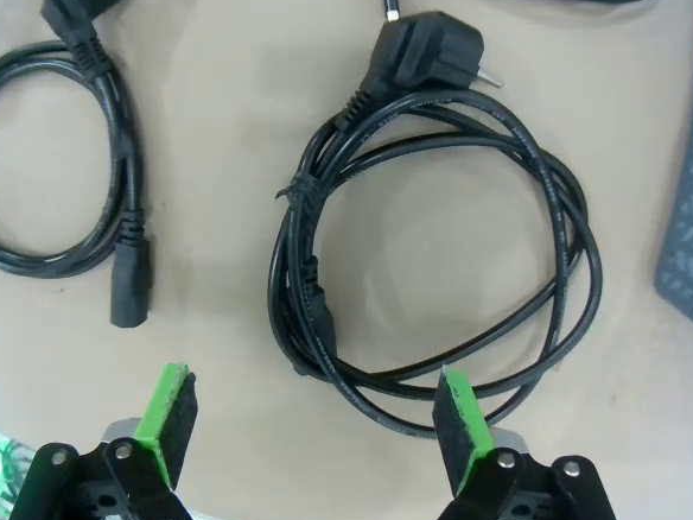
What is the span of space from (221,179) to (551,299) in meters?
0.181

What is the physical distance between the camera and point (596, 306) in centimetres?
18.2

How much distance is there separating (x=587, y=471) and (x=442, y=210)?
14.2 cm

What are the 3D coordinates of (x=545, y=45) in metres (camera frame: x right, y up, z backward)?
(0.096, 0.104, -0.176)

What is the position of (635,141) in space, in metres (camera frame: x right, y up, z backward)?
(0.153, 0.063, -0.187)

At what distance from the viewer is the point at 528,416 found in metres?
0.237

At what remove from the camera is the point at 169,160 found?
7.76 inches

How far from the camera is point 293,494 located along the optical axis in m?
0.260

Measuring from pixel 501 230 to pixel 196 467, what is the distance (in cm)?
24.0

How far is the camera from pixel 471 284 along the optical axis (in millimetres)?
212

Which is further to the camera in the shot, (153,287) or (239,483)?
(239,483)

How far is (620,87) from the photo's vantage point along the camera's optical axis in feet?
0.589

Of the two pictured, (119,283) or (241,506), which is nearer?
(119,283)

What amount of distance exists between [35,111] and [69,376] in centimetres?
16.9

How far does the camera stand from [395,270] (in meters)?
0.211

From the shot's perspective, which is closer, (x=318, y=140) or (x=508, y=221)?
(x=318, y=140)

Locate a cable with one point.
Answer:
(309, 310)

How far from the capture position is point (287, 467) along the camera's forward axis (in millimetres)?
251

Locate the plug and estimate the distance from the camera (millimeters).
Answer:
(428, 49), 149 millimeters
